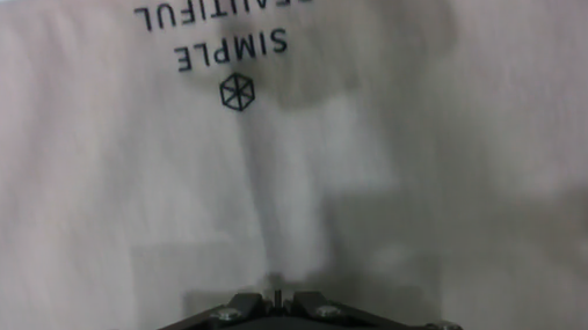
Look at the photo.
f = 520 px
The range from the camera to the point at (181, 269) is 0.270m.
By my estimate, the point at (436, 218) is 0.267m from the camera.
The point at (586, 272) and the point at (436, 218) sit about 0.083m from each other.
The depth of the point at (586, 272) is 0.274m.
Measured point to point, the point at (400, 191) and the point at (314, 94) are 0.065m apart.
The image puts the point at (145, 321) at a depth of 0.276m.
